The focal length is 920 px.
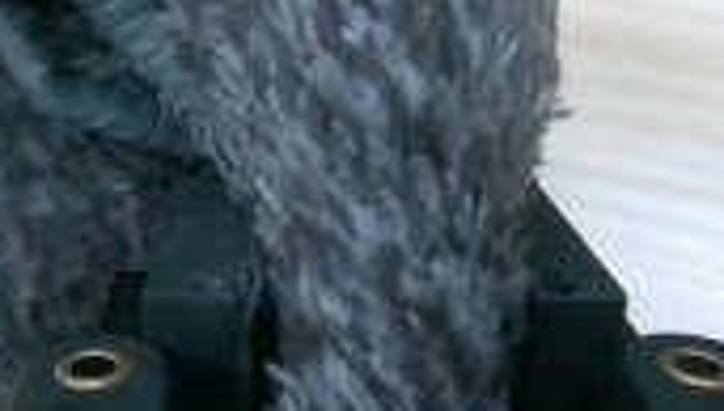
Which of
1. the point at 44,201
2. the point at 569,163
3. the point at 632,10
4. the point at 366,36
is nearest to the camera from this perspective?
the point at 366,36

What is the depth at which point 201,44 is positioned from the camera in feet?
0.272

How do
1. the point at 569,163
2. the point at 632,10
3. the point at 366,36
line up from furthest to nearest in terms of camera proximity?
the point at 632,10, the point at 569,163, the point at 366,36

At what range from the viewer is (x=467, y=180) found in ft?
0.233

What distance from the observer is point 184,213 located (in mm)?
85

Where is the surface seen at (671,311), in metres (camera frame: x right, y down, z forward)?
(0.061, 0.021, 0.191)

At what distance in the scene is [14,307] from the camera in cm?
9.3

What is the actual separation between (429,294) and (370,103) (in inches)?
0.59

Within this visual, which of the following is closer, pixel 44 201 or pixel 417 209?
pixel 417 209

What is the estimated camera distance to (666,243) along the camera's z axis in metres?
0.198

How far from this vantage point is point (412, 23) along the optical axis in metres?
0.069

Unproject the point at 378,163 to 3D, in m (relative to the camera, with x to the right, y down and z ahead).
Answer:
(0.001, -0.003, 0.070)

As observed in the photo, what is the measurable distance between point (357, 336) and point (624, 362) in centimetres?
2.1

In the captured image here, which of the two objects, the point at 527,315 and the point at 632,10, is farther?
the point at 632,10

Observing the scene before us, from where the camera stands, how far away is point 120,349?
7.2 centimetres

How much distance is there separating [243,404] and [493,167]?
0.090 ft

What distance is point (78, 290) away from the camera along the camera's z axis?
0.094 metres

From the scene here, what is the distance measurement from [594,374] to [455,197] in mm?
19

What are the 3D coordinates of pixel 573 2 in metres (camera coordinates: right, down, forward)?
(0.052, -0.051, 0.233)

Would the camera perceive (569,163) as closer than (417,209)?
No

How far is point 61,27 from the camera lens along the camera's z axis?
0.088 m
